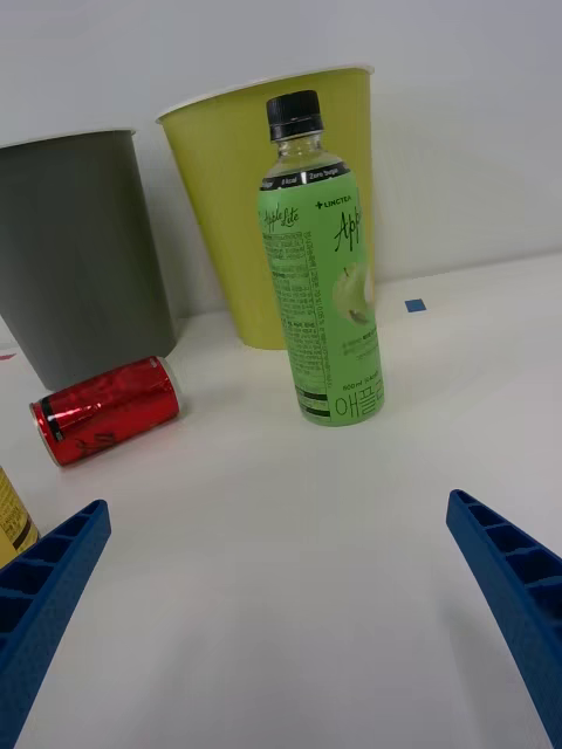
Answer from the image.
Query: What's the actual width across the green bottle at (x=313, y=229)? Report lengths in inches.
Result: 2.4 inches, roughly.
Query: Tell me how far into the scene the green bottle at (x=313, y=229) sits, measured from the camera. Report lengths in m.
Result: 0.260 metres from the camera.
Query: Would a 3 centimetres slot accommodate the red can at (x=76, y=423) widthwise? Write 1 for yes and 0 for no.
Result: 0
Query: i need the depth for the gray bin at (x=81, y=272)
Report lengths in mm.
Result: Somewhere near 422 millimetres.
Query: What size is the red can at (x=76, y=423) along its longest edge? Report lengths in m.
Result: Around 0.099 metres, longest side.
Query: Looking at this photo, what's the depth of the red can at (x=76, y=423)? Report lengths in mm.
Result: It's 334 millimetres away.
